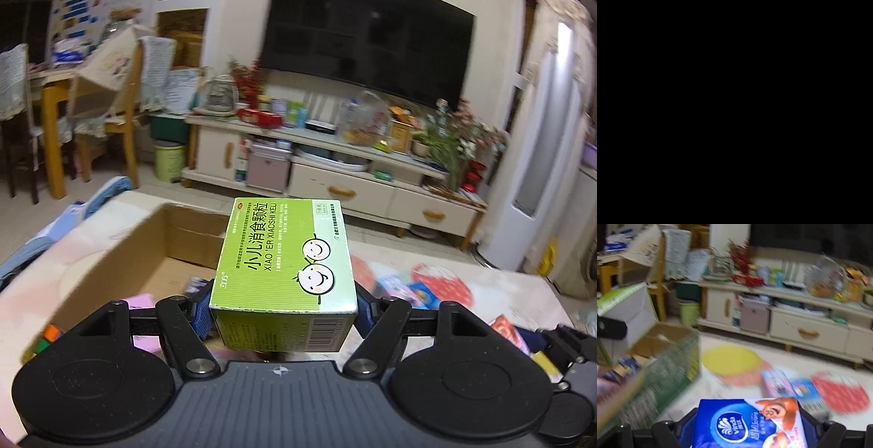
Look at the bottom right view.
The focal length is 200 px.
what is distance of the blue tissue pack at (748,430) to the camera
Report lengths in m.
The blue tissue pack at (748,430) sits about 0.09 metres away.
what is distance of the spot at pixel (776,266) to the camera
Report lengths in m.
The spot at pixel (776,266) sits about 1.46 metres away.
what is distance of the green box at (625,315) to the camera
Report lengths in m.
The green box at (625,315) sits about 0.17 metres away.
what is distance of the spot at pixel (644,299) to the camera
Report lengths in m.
The spot at pixel (644,299) sits about 0.19 metres away.
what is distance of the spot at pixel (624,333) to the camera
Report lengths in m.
The spot at pixel (624,333) sits about 0.16 metres away.
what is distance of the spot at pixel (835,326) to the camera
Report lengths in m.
The spot at pixel (835,326) sits about 1.13 metres away.
